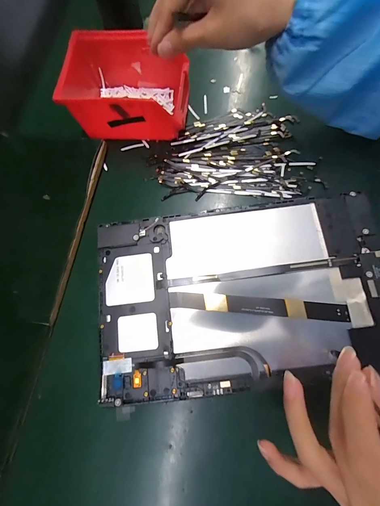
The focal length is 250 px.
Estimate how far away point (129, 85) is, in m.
0.276
